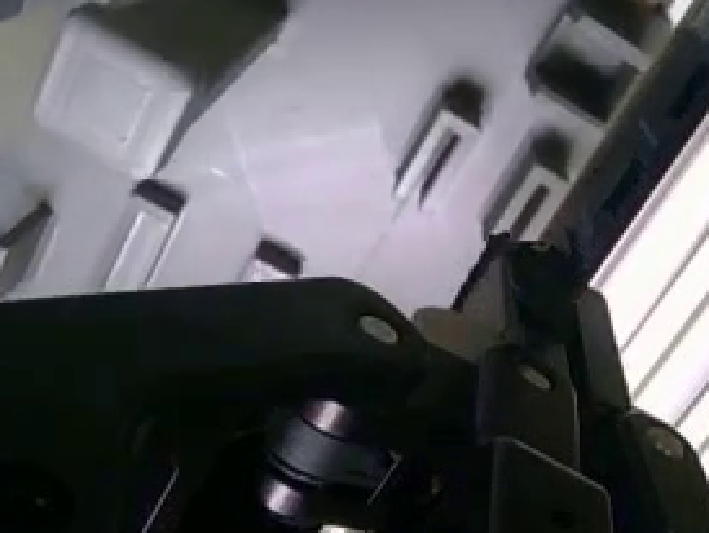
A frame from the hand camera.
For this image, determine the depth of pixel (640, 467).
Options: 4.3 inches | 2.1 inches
4.3 inches
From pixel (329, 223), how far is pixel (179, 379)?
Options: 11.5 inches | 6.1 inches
11.5 inches
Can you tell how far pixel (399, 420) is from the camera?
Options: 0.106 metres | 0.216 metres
0.106 metres
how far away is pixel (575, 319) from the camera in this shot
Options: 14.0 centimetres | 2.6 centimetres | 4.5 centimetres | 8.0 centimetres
14.0 centimetres
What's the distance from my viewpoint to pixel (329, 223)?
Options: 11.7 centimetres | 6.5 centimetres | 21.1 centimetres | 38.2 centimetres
38.2 centimetres
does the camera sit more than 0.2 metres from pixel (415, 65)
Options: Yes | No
Yes
